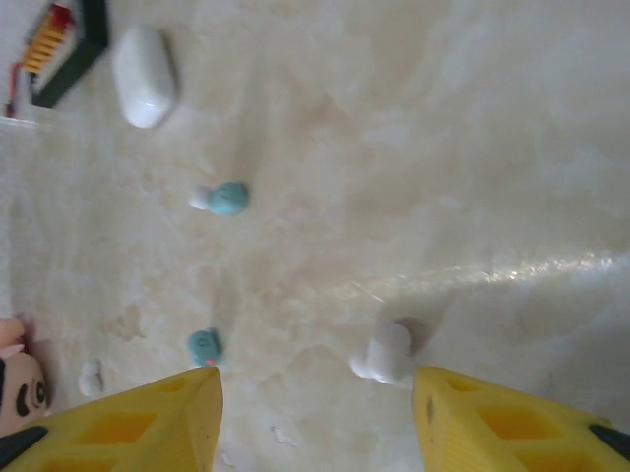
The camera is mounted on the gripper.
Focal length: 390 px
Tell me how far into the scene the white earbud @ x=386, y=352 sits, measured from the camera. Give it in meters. 0.134 meters or so.
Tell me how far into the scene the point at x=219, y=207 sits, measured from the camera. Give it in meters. 0.193 meters or so.
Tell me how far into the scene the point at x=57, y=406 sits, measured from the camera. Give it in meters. 0.399 meters or so.
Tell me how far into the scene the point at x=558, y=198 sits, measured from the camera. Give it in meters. 0.111 meters or so.
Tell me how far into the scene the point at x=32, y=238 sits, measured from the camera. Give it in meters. 0.443 meters or so.
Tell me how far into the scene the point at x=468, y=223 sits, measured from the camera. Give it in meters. 0.128 meters or so.
